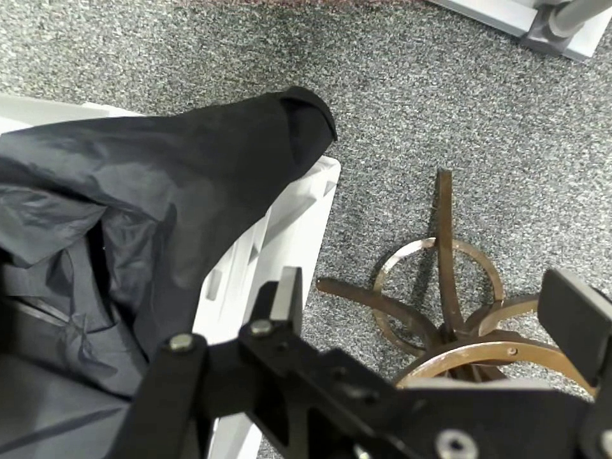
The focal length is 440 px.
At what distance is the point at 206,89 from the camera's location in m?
0.989

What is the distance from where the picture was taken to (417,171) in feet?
3.107

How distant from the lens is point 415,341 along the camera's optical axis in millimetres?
1005

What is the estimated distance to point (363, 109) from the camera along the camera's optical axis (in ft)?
3.093

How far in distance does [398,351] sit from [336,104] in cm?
59.1

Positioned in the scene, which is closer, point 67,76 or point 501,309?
point 501,309

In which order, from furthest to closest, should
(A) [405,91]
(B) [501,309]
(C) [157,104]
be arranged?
(C) [157,104]
(A) [405,91]
(B) [501,309]

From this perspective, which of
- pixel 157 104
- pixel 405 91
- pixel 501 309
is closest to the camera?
pixel 501 309

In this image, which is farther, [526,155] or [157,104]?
[157,104]

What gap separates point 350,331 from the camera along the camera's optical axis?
104.1cm

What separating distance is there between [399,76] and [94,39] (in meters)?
0.685

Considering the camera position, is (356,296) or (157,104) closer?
(356,296)

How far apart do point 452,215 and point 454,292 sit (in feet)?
0.783

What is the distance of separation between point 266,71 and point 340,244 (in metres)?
0.419

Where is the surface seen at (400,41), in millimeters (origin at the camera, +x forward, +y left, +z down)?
(905, -200, -395)

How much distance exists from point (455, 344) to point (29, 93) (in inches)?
43.20

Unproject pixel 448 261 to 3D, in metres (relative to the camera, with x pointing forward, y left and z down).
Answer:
(0.825, -0.275, 0.061)

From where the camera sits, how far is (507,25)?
805 millimetres

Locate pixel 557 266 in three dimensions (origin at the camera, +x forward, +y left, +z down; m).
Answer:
(0.935, -0.559, 0.082)

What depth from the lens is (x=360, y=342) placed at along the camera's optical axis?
104.2 cm

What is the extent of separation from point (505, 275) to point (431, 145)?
0.337 meters

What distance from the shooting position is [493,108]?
899mm

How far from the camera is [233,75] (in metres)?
0.974
